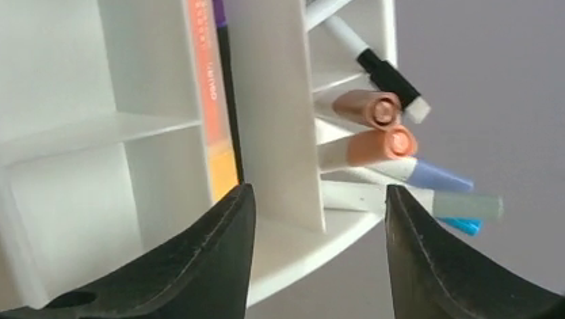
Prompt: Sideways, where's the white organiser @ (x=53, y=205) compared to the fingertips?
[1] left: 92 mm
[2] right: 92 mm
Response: 1

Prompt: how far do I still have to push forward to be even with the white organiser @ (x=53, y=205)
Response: 15 mm.

